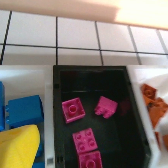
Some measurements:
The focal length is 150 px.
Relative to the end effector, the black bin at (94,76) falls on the left.
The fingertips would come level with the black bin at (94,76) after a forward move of 0.156 m.
